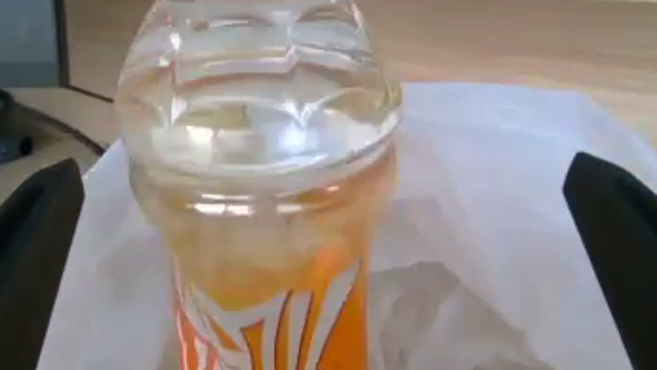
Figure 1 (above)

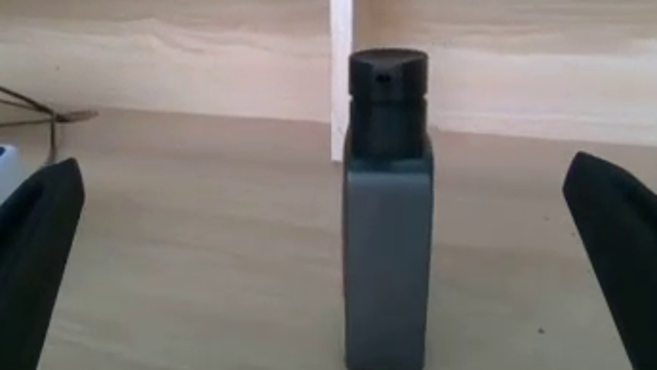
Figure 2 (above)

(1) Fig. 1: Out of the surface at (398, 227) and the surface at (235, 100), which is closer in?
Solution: the surface at (235, 100)
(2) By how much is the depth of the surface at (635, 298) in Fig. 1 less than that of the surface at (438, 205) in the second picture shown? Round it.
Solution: 32 cm
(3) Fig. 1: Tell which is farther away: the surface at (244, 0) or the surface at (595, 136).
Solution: the surface at (595, 136)
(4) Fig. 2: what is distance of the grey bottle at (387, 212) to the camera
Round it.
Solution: 24 cm
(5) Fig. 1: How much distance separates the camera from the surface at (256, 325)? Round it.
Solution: 13 cm
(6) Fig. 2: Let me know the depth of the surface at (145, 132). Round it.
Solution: 61 cm
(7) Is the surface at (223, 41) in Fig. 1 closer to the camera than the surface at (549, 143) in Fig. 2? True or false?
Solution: true
